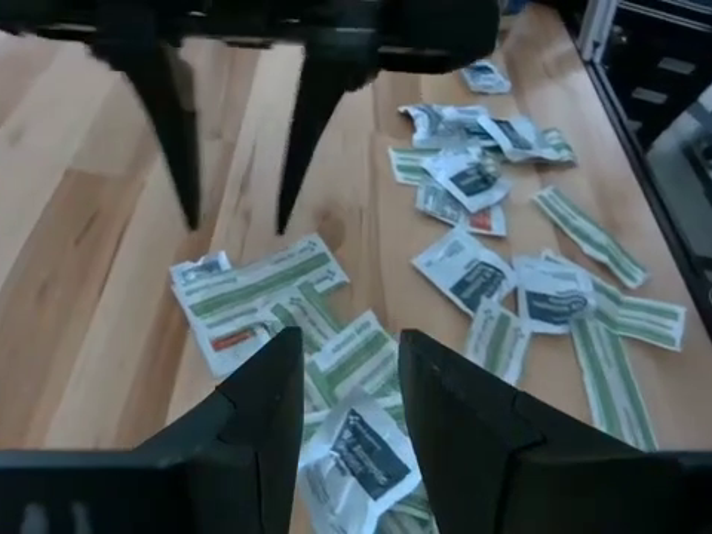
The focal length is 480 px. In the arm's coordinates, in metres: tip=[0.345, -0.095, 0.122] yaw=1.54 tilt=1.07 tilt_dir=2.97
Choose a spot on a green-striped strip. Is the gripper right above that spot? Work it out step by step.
Green-striped strip: pixel (282, 279)
Where the gripper would land: (269, 495)
Offset right in the image ≈ -0.001 m
Offset up in the image ≈ 0.104 m
Image right, in the arm's axes = (cos(yaw), sin(yaw)) = (cos(1.54), sin(1.54)) = (0.031, 1.000)
Image up, in the arm's axes = (-sin(yaw), cos(yaw)) = (-1.000, 0.031)
Move = offset right · image right + offset up · image up = -0.001 · (0.031, 1.000) + 0.104 · (-1.000, 0.031) = (-0.104, 0.002) m
Goal = tip + move = (0.345, -0.095) + (-0.104, 0.002) = (0.241, -0.093) m
Distance to move = √((-0.104)² + 0.002²) = 0.104 m
Lined up (within 0.02 m)? 0.104 ≥ 0.02, so no
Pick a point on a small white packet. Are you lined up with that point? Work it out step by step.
Small white packet: pixel (466, 269)
Where the gripper would land: (269, 495)
Offset right in the image ≈ 0.107 m
Offset up in the image ≈ 0.128 m
Image right, in the arm's axes = (cos(yaw), sin(yaw)) = (cos(1.54), sin(1.54)) = (0.031, 1.000)
Image up, in the arm's axes = (-sin(yaw), cos(yaw)) = (-1.000, 0.031)
Move = offset right · image right + offset up · image up = 0.107 · (0.031, 1.000) + 0.128 · (-1.000, 0.031) = (-0.125, 0.111) m
Goal = tip + move = (0.345, -0.095) + (-0.125, 0.111) = (0.220, 0.016) m
Distance to move = √((-0.125)² + 0.111²) = 0.167 m
Lined up (within 0.02 m)? 0.167 ≥ 0.02, so no
